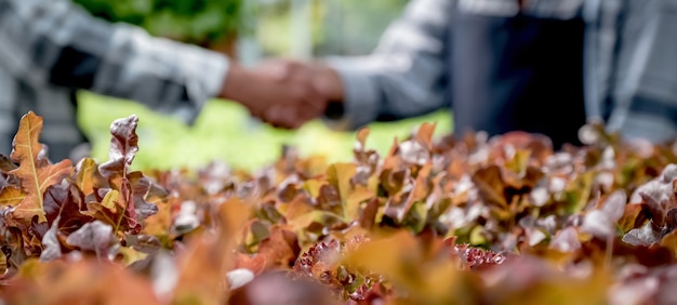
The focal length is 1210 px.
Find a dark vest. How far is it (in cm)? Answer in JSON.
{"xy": [517, 75], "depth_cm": 221.6}
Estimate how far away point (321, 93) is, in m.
2.165
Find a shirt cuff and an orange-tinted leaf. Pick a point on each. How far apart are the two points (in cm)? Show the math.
Shirt cuff: pixel (201, 81), depth ≈ 196.5 cm
Orange-tinted leaf: pixel (34, 169), depth ≈ 105.1 cm
Gap in the image plane ≈ 13.7 cm
Depth gap = 196.5 - 105.1 = 91.4 cm
Straight-line distance = sqrt(gap in the image plane^2 + depth gap^2) = sqrt(13.7^2 + 91.4^2) = 92.4 cm
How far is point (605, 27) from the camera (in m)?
2.080
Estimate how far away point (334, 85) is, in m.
2.189
